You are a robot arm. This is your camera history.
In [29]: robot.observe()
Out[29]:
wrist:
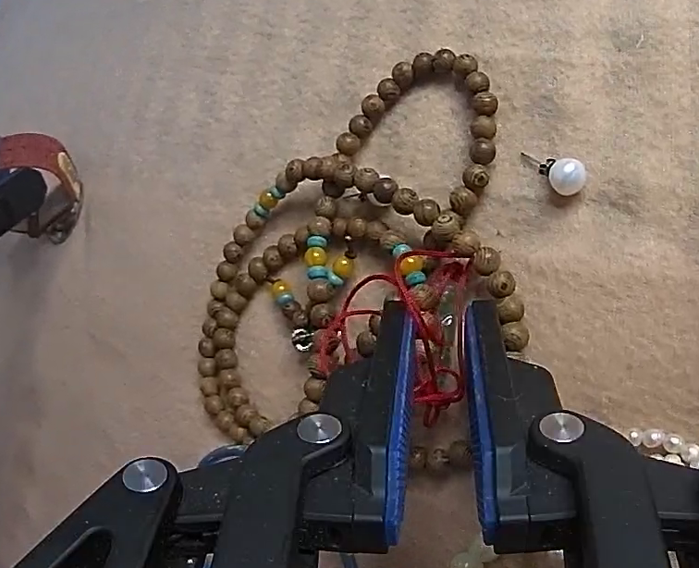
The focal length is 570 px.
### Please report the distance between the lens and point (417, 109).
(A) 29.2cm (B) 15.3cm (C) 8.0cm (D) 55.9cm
B

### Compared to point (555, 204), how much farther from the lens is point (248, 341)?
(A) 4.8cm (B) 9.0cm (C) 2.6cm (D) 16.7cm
A

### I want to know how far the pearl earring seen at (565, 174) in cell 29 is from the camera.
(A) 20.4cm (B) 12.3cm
B

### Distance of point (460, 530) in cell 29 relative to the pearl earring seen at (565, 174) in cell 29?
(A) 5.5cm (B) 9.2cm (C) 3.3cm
B

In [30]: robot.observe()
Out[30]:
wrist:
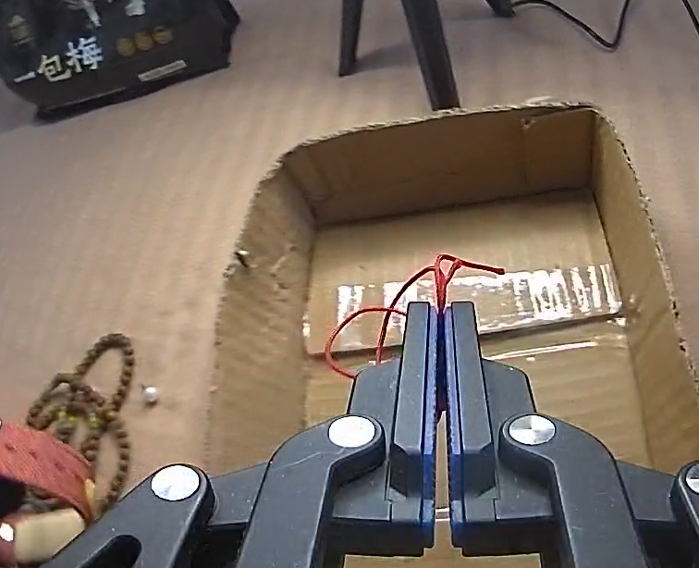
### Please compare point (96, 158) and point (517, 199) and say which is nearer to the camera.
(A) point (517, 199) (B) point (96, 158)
A

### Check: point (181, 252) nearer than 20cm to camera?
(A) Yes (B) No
B

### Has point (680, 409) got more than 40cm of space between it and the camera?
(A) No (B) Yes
A

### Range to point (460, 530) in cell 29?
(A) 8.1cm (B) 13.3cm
B

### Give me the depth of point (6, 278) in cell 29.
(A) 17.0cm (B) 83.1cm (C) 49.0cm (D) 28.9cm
D

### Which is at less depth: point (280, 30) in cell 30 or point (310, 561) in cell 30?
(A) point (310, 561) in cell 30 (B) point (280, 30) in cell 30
A

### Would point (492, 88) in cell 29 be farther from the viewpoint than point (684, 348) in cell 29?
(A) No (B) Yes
B

